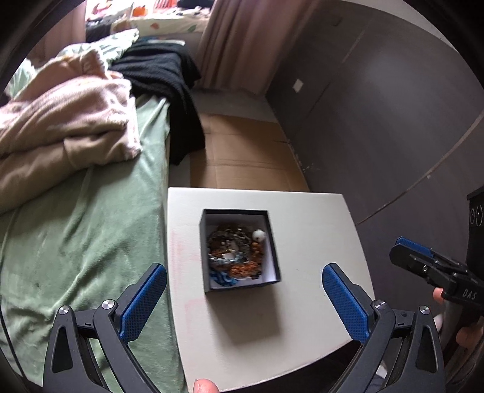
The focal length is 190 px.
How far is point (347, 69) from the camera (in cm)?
67.3
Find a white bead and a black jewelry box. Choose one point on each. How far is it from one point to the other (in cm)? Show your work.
White bead: pixel (257, 235), depth: about 28.8 cm
Black jewelry box: pixel (254, 220), depth: about 31.6 cm
Offset in the image plane: about 2.2 cm
Depth offset = 31.6 - 28.8 = 2.8 cm
Total distance = sqrt(offset in the image plane^2 + depth offset^2) = sqrt(2.2^2 + 2.8^2) = 3.6 cm
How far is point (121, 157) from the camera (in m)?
0.308
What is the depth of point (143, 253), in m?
0.261
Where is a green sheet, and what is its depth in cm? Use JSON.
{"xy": [115, 213], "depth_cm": 26.9}
